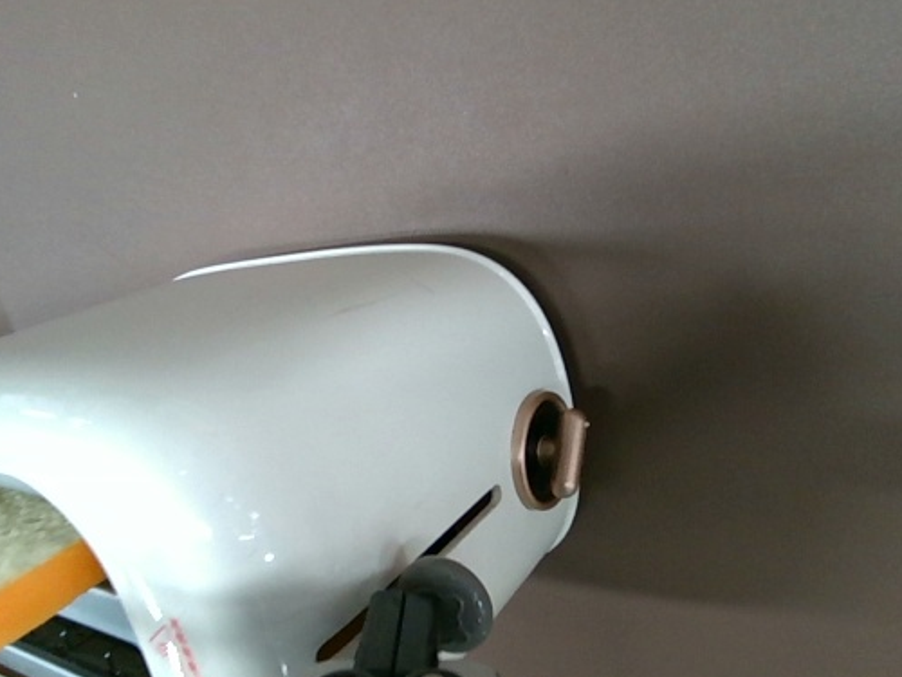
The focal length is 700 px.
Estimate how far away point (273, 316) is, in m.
0.196
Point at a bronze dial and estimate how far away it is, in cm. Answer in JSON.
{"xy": [549, 452], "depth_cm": 22.7}
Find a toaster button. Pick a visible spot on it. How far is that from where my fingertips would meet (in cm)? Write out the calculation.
Where the fingertips would meet: pixel (413, 627), depth ≈ 15.5 cm
Toaster button: pixel (450, 603), depth ≈ 15.5 cm
Forward = object depth − fingertip depth = 15.5 − 15.5 = 0.0 cm
Right of the fingertips ≈ 0.8 cm
Down from the fingertips ≈ -0.5 cm
Straight-line distance = √(forward² + right² + down²) = √(0.0² + 0.8² + (-0.5)²) = 0.9 cm
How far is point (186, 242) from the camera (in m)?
0.350
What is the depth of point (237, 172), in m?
0.314
